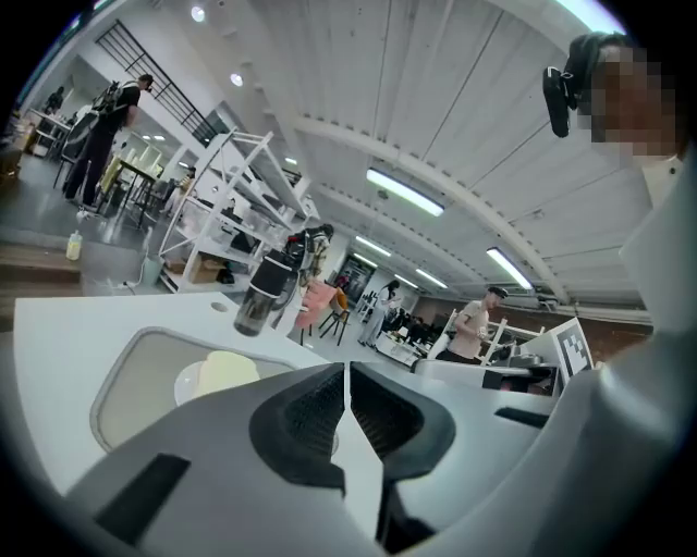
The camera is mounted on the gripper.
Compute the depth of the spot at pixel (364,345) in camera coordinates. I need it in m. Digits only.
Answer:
3.536
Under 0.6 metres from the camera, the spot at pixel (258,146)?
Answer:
No.
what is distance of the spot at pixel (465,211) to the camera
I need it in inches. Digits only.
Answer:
85.5
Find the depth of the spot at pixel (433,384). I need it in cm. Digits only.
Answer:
7.2
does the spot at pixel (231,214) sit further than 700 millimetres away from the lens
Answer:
Yes.
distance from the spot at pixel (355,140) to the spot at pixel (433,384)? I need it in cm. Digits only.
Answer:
258.2
